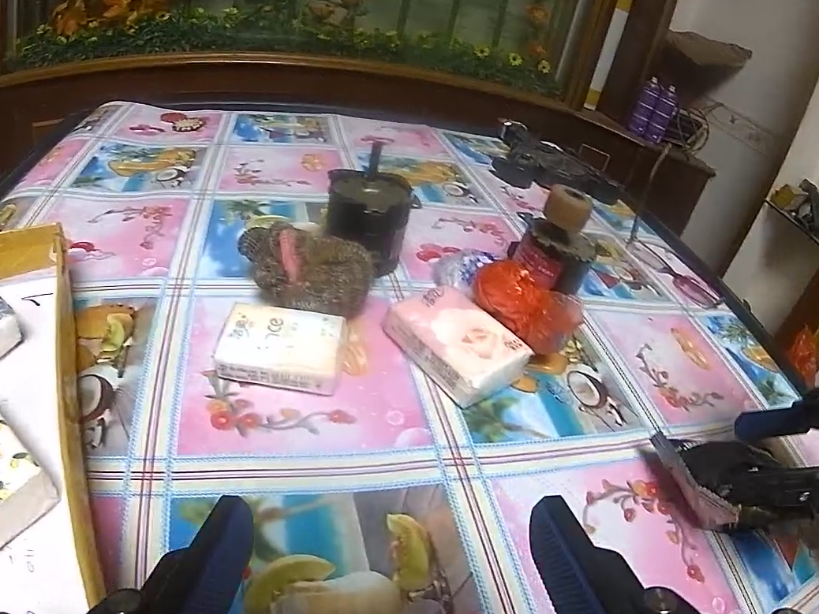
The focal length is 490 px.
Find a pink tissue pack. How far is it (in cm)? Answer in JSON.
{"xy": [457, 347], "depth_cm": 27.0}
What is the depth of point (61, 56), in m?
0.90
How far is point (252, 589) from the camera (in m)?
0.17
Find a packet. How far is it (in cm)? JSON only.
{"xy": [679, 478], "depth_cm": 24.6}
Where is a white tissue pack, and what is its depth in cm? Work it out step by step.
Location: (275, 359)
Edge pixels: (219, 338), (341, 357)
Size in pixels = √((341 - 219)² + (357 - 338)²) = 123 px
True size ≈ 6.7 cm
Distance = focal length · true size / size in pixels = 490 · 6.7 / 123 = 26.7 cm
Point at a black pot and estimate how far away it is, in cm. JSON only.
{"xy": [370, 213], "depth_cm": 30.6}
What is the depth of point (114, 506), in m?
0.18
